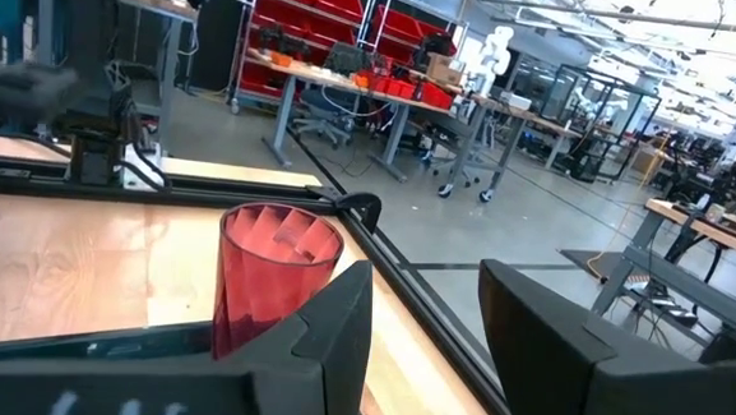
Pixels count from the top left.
- greater camera distance (the surface at (329,322), the surface at (606,158)): The surface at (606,158).
- spatial distance the surface at (162,75) to the surface at (606,158): 17.5 feet.
- farther target (the surface at (195,133), the surface at (704,44)): The surface at (704,44).
- range to the surface at (450,197): 12.7 feet.
- less depth (the surface at (614,35) vs the surface at (162,75)): The surface at (162,75).
- est. distance the surface at (450,197) to the surface at (195,133): 7.5 feet.
